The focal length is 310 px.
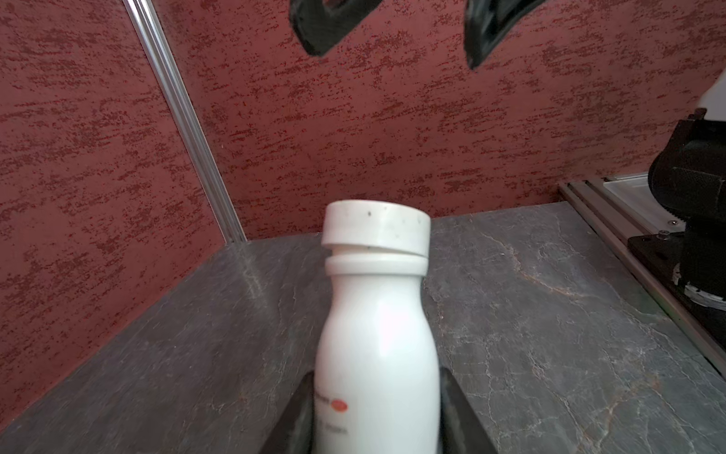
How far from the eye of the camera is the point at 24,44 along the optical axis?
0.442 metres

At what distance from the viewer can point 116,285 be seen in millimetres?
534

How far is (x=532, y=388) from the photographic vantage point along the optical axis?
255 mm

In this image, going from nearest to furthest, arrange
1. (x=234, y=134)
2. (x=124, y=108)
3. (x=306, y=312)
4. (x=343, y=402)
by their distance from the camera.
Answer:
(x=343, y=402) → (x=306, y=312) → (x=124, y=108) → (x=234, y=134)

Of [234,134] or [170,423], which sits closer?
[170,423]

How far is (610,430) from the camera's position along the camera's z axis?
0.214 meters

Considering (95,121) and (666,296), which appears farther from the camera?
(95,121)

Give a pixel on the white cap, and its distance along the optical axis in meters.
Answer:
(376, 224), 0.079 meters

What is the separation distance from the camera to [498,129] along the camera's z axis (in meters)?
0.549

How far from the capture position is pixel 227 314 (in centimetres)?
47.2

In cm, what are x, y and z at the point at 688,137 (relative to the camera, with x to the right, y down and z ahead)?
(26.3, -6.8, 23.4)

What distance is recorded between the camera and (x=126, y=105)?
57.0 cm

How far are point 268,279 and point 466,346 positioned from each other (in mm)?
348

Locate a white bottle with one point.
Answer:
(377, 343)

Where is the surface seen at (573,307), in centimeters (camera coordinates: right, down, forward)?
(21.9, 7.8, 31.5)

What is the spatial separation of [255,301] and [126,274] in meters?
0.251

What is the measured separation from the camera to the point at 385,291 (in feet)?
0.260

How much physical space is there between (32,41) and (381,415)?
675mm

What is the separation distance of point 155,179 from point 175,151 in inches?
3.17
